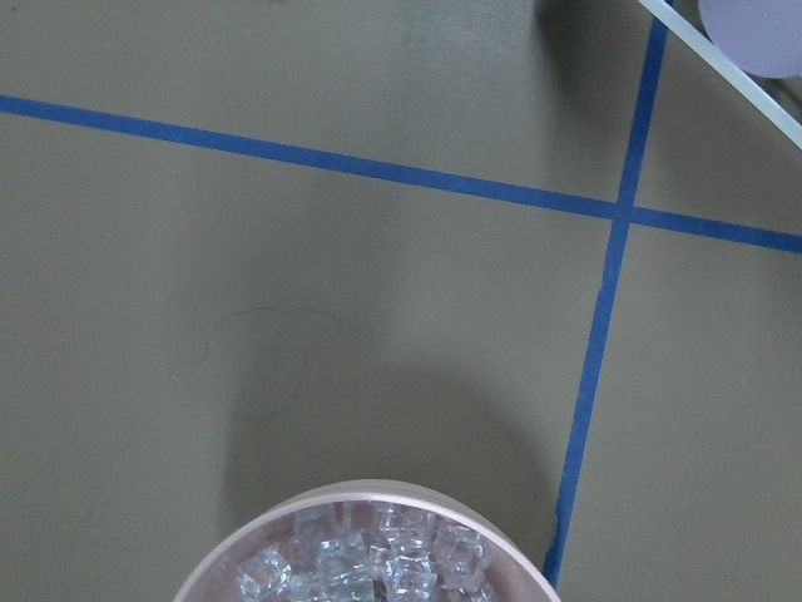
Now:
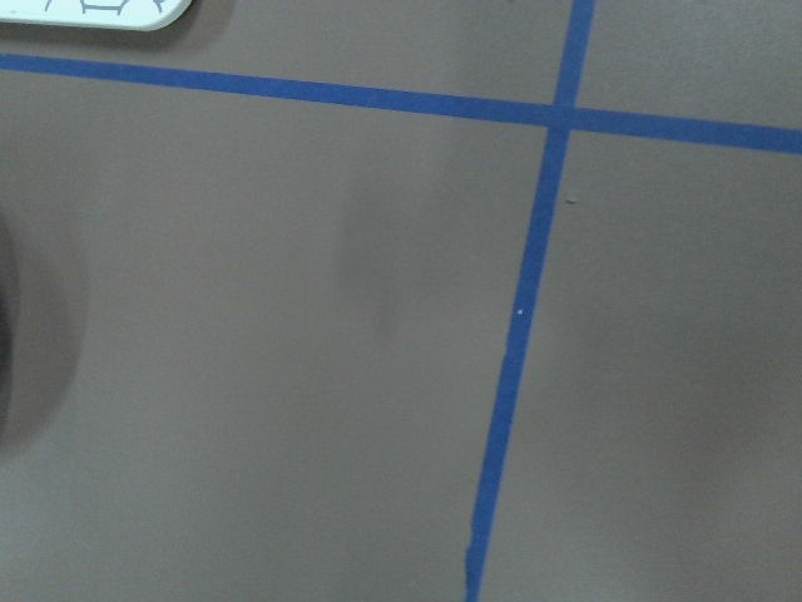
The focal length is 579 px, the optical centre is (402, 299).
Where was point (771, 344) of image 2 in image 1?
[109, 266]
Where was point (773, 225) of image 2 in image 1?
[107, 182]
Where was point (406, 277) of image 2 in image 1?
out of view
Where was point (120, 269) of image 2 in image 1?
out of view
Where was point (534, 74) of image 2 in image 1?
out of view
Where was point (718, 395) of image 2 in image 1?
[78, 304]
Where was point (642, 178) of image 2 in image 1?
[23, 146]
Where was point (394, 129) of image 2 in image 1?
out of view
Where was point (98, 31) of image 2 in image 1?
out of view
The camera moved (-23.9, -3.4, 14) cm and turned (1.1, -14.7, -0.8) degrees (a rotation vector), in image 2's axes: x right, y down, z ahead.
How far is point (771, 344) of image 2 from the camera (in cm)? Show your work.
Same point in image 1: (109, 266)
Lens distortion: small
With the camera's turn undone = (109, 266) rotated by (-1.1, 14.7, 0.8) degrees = (278, 277)
Shift in x = 278 - 771 = -493 px
Pixels from centre = 278 - 402 = -124 px
Depth = (focal length * move right - pixels from centre * move ahead) / shift = (579 * (-23.9) - (-124) * 14) / (-493) = (-13838.1 - (-1736)) / (-493) = -12102.1 / (-493) = 24.5 cm
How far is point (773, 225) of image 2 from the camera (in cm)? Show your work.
Same point in image 1: (107, 182)
Lens distortion: small
With the camera's turn undone = (107, 182) rotated by (-1.1, 14.7, 0.8) degrees = (278, 201)
Shift in x = 278 - 773 = -495 px
Pixels from centre = 278 - 402 = -124 px
Depth = (focal length * move right - pixels from centre * move ahead) / shift = (579 * (-23.9) - (-124) * 14) / (-495) = (-13838.1 - (-1736)) / (-495) = -12102.1 / (-495) = 24.4 cm
